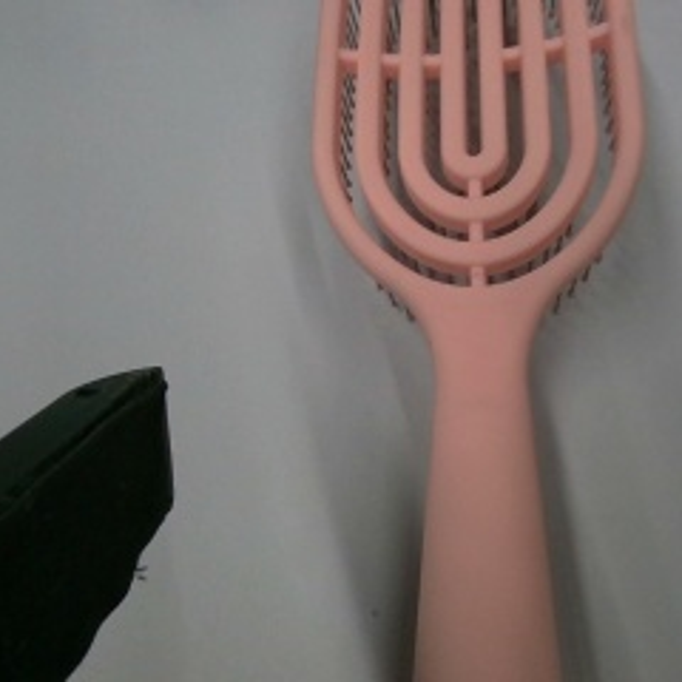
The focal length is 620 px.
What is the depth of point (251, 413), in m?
0.155
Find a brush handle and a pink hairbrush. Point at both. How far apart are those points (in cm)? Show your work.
Brush handle: pixel (487, 609), depth: about 11.1 cm
Pink hairbrush: pixel (473, 223), depth: about 13.5 cm
Difference in the image plane: about 7.4 cm
Depth difference = 13.5 - 11.1 = 2.4 cm
Total distance = sqrt(difference in the image plane^2 + depth difference^2) = sqrt(7.4^2 + 2.4^2) = 7.8 cm
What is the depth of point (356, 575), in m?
0.143
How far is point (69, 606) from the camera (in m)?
0.065
